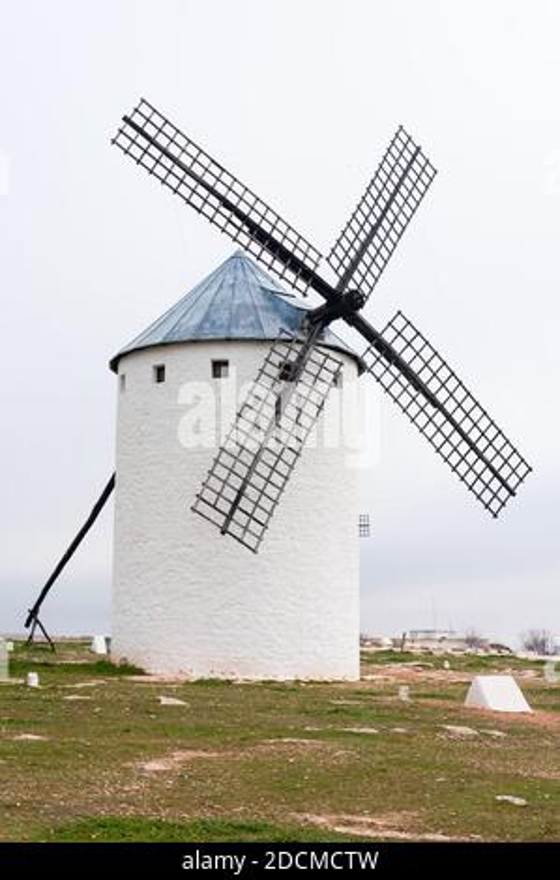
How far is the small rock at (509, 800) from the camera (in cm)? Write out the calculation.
Edge pixels: (495, 797), (527, 803)
Actual size ≈ 33.2 cm
Size in the image = √((527 - 495)² + (803 - 797)²) = 33 px
Focal length ≈ 1200 px
Depth = focal length × actual size / size in the image = 1200 × 33.2 / 33 = 1207.3 cm
